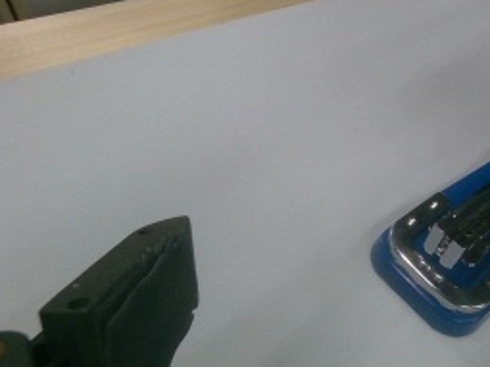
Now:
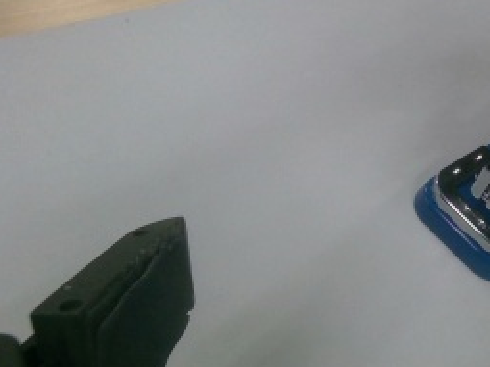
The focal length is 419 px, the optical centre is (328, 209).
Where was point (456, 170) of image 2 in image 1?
[411, 220]
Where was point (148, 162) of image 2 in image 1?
[89, 225]
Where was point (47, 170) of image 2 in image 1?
out of view
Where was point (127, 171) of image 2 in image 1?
[66, 237]
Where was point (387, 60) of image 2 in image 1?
[343, 102]
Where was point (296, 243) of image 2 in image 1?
[247, 307]
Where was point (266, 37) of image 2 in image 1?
[218, 82]
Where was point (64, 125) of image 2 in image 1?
out of view
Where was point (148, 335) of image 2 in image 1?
on the gripper
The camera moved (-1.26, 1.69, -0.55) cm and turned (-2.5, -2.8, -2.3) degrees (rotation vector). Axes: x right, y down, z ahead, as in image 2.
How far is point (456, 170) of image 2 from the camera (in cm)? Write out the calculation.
Same point in image 1: (411, 220)
Lens distortion: small
Corrected for the turn = (411, 220) rotated by (2.5, 2.8, 2.3) degrees = (432, 206)
Shift in y = 206 − 170 = 36 px
Pixels from centre = 206 − 209 = -3 px
Depth = (focal length × move down − pixels from centre × move ahead) ÷ shift = (419 × 1.69 − (-3) × (-0.55)) ÷ 36 = (708.11 − 1.65) ÷ 36 = 706.46 ÷ 36 = 19.6 cm
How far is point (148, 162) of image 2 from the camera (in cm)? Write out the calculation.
Same point in image 1: (89, 225)
Lens distortion: small
Corrected for the turn = (89, 225) rotated by (2.5, 2.8, 2.3) degrees = (115, 198)
Shift in y = 198 − 162 = 36 px
Pixels from centre = 198 − 209 = -11 px
Depth = (focal length × move down − pixels from centre × move ahead) ÷ shift = (419 × 1.69 − (-11) × (-0.55)) ÷ 36 = (708.11 − 6.05) ÷ 36 = 702.06 ÷ 36 = 19.5 cm
